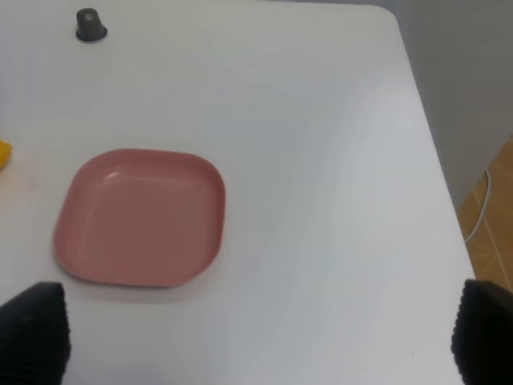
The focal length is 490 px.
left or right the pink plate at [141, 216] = left
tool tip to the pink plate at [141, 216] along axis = 292 mm
